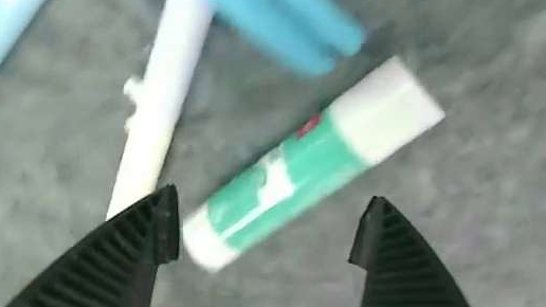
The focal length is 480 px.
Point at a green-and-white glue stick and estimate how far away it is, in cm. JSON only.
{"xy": [388, 109], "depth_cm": 12.6}
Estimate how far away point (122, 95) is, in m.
0.140
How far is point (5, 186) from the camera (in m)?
0.162
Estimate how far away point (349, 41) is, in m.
0.116
